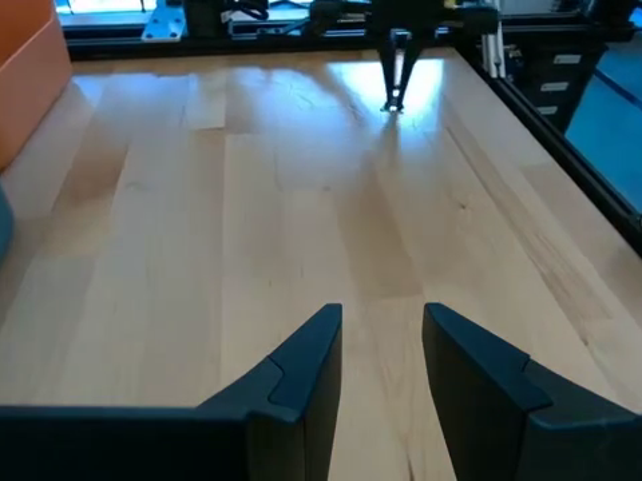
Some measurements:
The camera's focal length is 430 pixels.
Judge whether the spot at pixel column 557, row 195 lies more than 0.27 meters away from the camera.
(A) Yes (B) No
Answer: (A) Yes
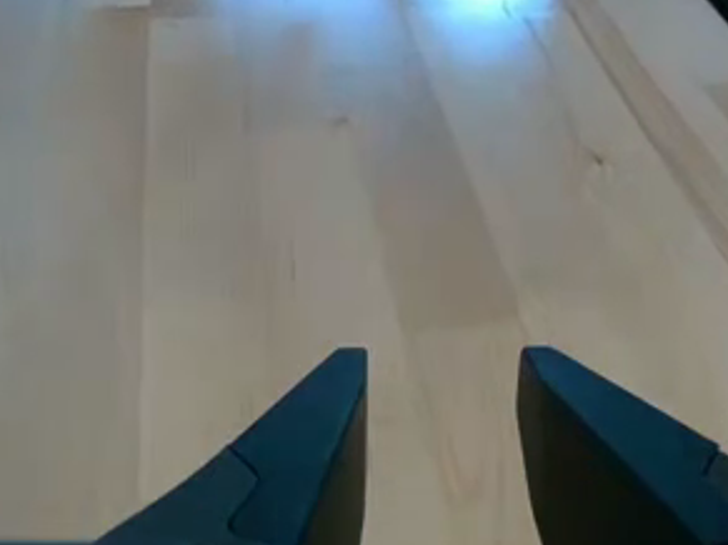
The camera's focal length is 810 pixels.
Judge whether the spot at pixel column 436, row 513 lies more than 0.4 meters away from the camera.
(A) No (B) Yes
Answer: (A) No
